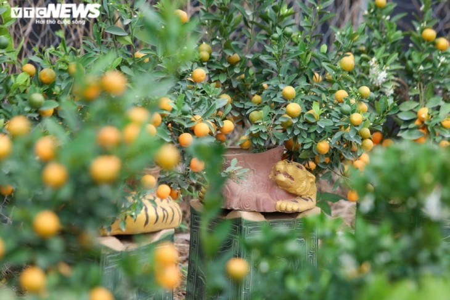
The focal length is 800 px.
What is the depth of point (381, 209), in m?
0.866
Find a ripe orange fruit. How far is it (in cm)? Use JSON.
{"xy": [105, 169], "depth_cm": 79.2}
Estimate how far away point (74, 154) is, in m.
0.794
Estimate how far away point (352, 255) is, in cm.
84.6
